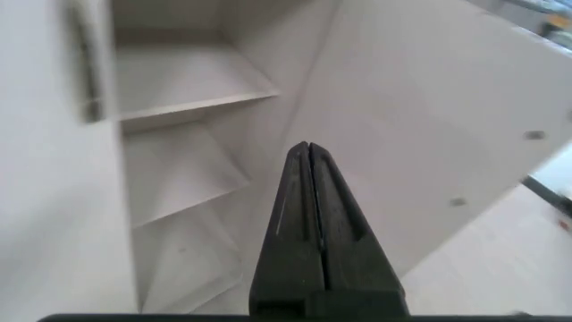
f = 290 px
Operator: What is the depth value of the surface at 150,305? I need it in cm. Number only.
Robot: 52.9
